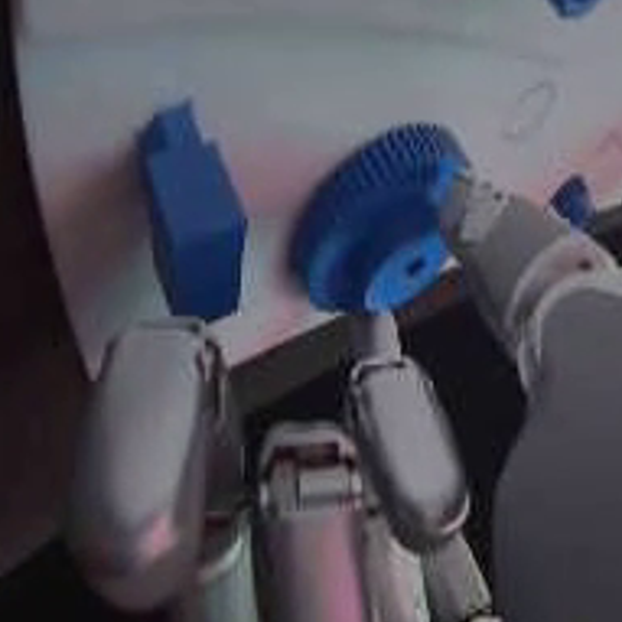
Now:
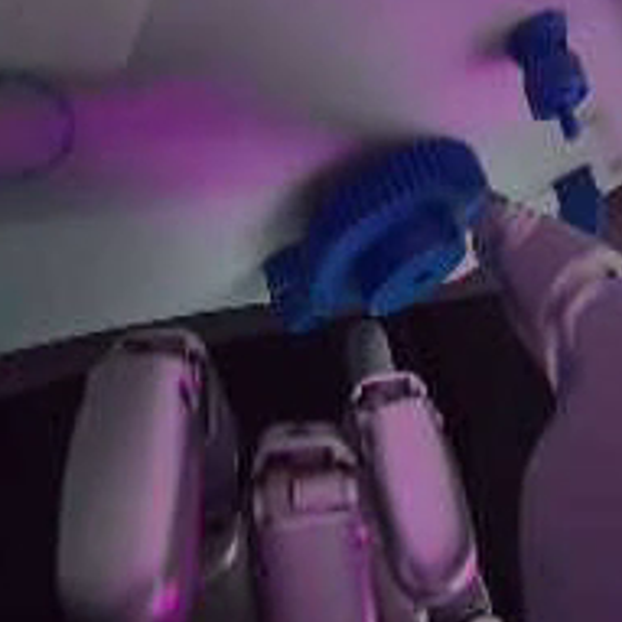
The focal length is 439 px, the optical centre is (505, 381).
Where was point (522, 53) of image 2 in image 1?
out of view
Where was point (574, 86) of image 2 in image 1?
out of view
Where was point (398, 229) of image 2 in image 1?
moved
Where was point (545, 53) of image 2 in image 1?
out of view
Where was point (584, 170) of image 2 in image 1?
out of view
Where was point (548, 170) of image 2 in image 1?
out of view
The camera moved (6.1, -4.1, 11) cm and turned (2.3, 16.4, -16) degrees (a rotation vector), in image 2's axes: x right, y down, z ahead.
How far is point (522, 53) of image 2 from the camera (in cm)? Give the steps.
Same point in image 1: out of view, so can't triangulate
Estimated depth ≈ 8.5 cm
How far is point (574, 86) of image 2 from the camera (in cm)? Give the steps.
Same point in image 1: out of view, so can't triangulate
Estimated depth ≈ 8.5 cm
